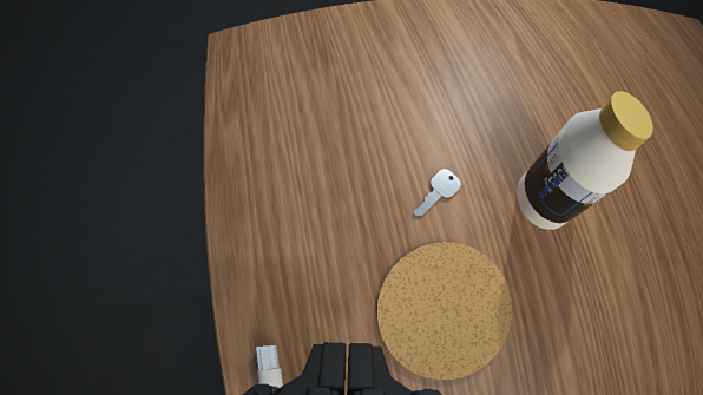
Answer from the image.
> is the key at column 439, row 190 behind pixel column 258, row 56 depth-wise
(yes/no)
no
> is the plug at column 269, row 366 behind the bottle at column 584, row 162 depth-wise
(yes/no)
yes
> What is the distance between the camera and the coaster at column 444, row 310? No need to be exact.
8 inches
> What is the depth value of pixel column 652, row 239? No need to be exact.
9 inches
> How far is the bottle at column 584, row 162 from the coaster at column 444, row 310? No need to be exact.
5 inches
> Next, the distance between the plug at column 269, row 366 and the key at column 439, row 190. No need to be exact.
6 inches
